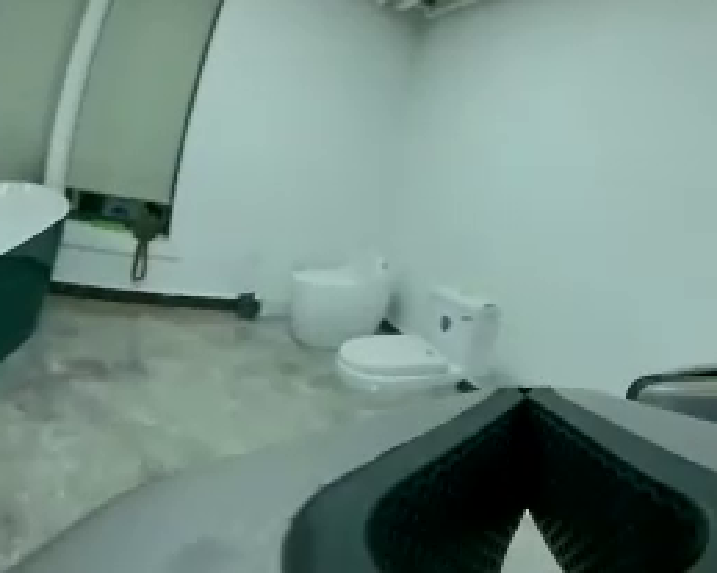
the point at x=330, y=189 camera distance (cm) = 327
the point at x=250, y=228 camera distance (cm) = 316
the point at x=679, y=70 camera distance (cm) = 117
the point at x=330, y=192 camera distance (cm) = 327
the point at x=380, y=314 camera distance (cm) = 291
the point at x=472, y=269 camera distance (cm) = 236
